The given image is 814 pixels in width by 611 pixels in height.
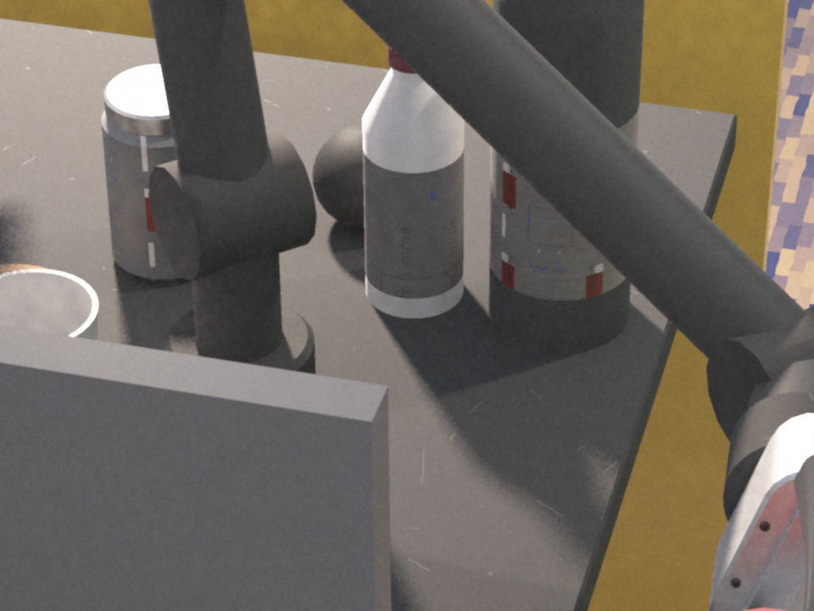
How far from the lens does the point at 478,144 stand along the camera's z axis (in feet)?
6.166

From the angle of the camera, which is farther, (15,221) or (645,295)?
(15,221)

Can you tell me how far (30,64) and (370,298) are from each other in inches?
15.24

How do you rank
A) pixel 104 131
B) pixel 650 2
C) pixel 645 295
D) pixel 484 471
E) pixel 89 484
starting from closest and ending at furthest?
pixel 89 484 → pixel 645 295 → pixel 484 471 → pixel 104 131 → pixel 650 2

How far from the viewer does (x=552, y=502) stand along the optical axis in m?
1.567

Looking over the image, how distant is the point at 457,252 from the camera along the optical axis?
1704mm

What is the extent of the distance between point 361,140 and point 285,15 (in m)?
0.406

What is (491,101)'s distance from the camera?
1428 mm

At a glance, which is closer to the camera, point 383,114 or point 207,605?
point 207,605

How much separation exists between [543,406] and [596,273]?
0.087 metres

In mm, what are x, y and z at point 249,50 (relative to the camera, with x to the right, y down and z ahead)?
(-89, -144, 1546)

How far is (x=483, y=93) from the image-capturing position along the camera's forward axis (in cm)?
142.9

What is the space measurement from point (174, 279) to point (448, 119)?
0.219 meters

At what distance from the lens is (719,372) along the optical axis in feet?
4.665

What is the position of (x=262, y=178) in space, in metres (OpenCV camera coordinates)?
(-0.082, -0.072, 1.559)

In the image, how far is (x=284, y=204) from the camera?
1.563m

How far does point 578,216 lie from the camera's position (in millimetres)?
1428
